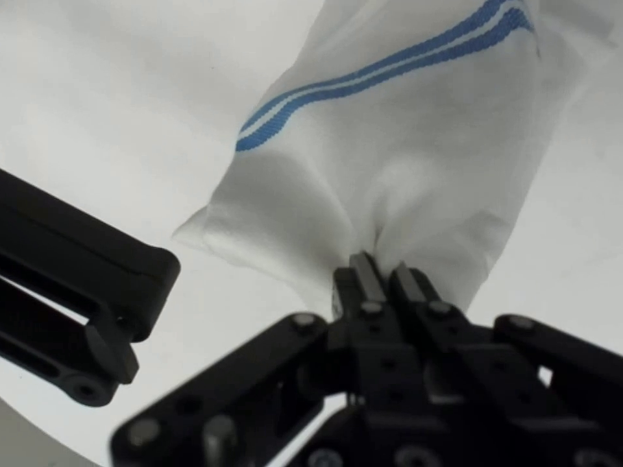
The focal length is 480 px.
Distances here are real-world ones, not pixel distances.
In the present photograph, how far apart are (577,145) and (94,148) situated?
0.388m

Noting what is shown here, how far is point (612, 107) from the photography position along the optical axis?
331mm

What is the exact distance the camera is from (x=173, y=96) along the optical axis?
0.379 meters

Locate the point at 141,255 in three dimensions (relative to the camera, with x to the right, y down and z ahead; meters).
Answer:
(-0.087, 0.012, 0.241)

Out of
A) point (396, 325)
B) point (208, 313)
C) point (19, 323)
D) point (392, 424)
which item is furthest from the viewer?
point (208, 313)

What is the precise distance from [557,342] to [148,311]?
0.174 meters

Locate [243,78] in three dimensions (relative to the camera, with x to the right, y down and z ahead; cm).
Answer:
(-5.2, -11.8, 36.0)

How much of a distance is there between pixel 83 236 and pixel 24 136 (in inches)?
10.01

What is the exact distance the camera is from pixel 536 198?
1.218 feet

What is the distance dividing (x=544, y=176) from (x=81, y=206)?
1.327 ft

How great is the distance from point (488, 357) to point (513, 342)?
0.021 meters

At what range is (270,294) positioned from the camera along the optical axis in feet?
1.524

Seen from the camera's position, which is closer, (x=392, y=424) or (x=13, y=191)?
(x=392, y=424)

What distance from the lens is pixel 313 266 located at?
160 mm

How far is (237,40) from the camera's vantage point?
0.346 m

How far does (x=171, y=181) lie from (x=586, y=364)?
1.211ft

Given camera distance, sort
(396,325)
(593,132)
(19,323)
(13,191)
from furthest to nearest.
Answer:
1. (593,132)
2. (13,191)
3. (19,323)
4. (396,325)

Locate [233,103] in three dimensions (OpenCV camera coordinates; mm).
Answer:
(-62, -103, 373)

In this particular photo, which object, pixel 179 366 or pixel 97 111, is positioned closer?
pixel 97 111

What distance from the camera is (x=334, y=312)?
0.507ft

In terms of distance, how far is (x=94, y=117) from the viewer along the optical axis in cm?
40.1

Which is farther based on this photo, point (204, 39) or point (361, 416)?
point (204, 39)

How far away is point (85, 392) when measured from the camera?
0.210 m
